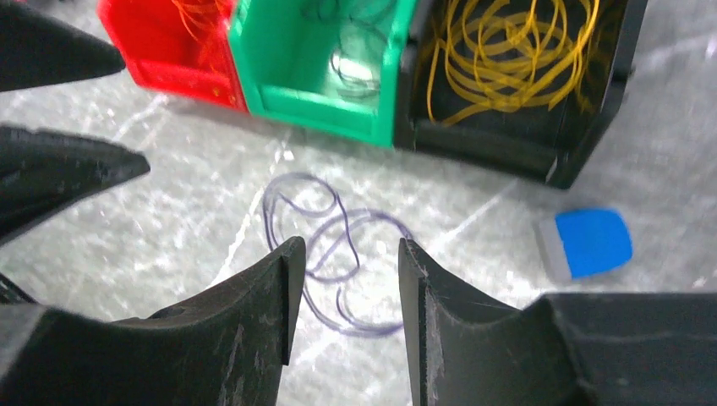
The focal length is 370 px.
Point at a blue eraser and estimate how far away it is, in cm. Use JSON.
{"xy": [583, 237], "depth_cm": 23.9}
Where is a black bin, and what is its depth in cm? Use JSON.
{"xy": [551, 130], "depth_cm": 26.5}
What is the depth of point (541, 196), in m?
0.267
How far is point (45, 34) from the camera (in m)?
0.156
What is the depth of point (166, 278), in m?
0.340
